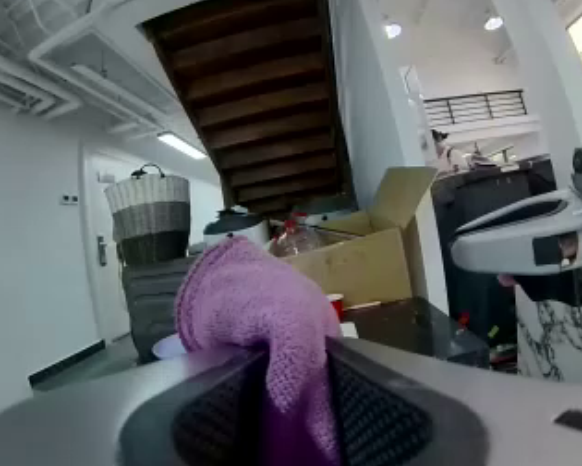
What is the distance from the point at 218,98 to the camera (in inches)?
84.50

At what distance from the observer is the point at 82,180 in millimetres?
2376

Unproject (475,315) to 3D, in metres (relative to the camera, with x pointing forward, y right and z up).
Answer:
(1.421, 1.055, -0.493)

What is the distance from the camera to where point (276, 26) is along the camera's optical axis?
170.6cm

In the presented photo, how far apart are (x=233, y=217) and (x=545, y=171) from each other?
6.887 ft

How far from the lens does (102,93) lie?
1937 mm

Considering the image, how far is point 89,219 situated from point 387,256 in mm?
2788

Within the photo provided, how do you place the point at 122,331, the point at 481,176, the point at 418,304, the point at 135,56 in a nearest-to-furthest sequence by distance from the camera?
1. the point at 418,304
2. the point at 481,176
3. the point at 135,56
4. the point at 122,331

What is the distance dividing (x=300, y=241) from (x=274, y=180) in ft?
5.681

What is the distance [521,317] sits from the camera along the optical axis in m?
0.994

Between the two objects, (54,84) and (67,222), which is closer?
(54,84)

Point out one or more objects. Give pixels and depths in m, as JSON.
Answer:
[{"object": "purple terry cloth", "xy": [254, 326], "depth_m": 0.100}]

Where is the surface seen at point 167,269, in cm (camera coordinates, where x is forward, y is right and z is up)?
(131.3, -60.7, -18.5)

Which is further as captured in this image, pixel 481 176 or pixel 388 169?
pixel 388 169

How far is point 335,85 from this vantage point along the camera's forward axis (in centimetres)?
210.2

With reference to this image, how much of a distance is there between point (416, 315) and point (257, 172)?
7.731 feet

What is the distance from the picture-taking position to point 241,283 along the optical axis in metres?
0.110

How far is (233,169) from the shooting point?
9.173 ft
